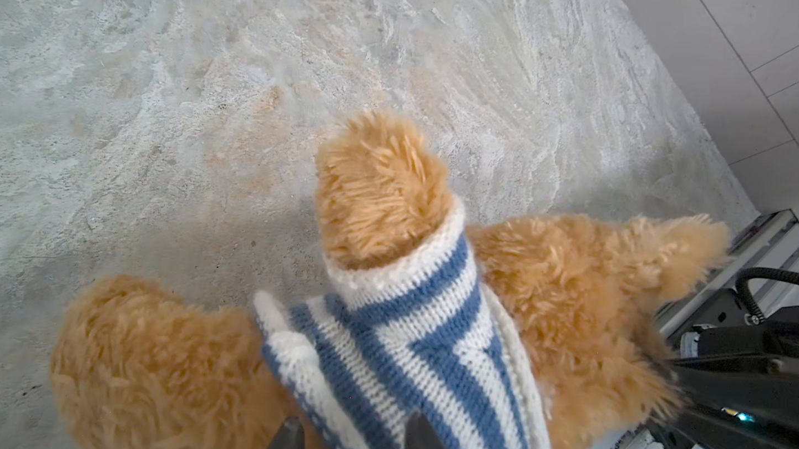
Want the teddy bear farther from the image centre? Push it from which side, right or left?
left
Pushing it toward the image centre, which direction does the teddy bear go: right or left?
left
